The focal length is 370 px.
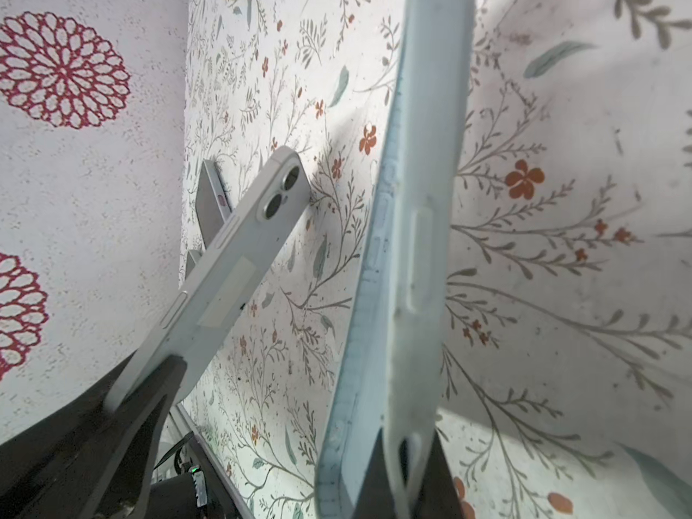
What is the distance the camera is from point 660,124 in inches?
3.30

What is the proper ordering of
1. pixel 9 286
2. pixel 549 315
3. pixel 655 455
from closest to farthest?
pixel 655 455, pixel 549 315, pixel 9 286

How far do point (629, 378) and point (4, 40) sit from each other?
859mm

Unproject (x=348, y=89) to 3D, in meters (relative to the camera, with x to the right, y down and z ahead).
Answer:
(0.003, -0.098, 0.222)

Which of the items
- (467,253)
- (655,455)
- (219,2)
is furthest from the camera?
(219,2)

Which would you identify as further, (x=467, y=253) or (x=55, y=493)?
(x=55, y=493)

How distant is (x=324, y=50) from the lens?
25.0 centimetres

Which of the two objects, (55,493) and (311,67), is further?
(311,67)

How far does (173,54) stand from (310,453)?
742 millimetres

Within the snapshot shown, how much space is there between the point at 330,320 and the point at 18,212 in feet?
2.08

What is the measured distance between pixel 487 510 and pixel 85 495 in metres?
0.15

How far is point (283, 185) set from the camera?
0.686 ft

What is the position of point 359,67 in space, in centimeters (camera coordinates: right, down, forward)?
(0.9, -10.7, 21.3)

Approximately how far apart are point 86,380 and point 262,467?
0.49 meters

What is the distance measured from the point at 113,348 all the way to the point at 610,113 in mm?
785

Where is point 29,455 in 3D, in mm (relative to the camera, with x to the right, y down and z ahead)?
(-118, 70, 169)

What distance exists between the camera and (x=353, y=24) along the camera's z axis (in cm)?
21.8

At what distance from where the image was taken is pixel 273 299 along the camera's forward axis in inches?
12.64

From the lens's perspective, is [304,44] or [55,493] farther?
[304,44]

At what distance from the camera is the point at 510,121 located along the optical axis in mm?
124

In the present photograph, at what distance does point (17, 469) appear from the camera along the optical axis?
16.6cm

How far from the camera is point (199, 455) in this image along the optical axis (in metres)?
0.49

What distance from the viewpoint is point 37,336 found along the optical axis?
2.163ft
